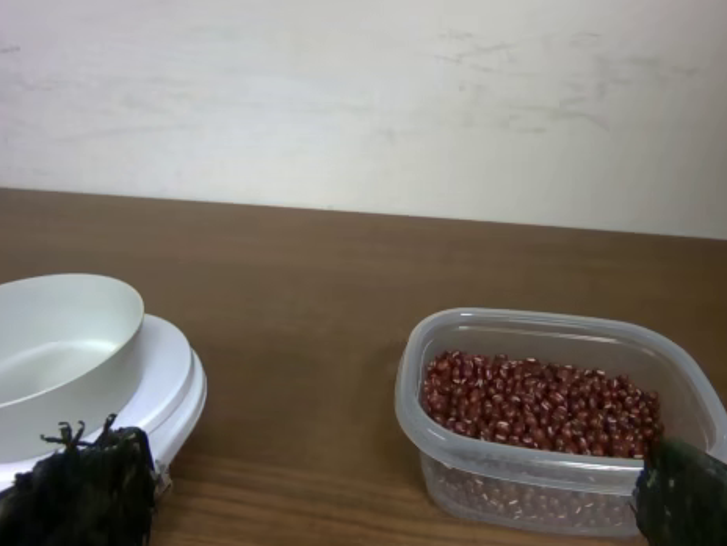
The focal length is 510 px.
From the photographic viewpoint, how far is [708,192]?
54.6cm

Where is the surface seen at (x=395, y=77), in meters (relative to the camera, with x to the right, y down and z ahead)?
(0.036, -0.213, 0.554)

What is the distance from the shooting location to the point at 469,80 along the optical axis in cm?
54.0

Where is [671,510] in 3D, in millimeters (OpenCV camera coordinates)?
(52, 40, 82)

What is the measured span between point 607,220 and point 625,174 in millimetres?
58

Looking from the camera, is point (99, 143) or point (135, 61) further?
point (99, 143)

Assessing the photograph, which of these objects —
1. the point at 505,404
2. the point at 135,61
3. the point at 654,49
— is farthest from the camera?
the point at 135,61

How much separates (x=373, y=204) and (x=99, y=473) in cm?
56.5

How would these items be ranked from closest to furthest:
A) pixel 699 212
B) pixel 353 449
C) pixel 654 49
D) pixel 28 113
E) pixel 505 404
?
pixel 505 404, pixel 353 449, pixel 654 49, pixel 699 212, pixel 28 113

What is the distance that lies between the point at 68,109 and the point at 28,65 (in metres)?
0.06

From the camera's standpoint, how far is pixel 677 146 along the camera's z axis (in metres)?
0.53

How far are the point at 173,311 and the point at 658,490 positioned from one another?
42.3 cm

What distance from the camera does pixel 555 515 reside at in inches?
9.69

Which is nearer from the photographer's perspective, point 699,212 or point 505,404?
point 505,404

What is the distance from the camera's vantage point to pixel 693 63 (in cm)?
48.9

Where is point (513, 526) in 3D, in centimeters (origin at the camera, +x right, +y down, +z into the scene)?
(7.9, 13.3, 26.1)

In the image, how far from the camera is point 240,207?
65.1cm

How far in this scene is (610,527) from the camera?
247mm

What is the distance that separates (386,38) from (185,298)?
13.15 inches

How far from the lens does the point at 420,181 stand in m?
0.60

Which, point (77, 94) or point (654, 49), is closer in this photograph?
point (654, 49)

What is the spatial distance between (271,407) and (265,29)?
0.41 metres

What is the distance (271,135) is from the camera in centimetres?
61.1
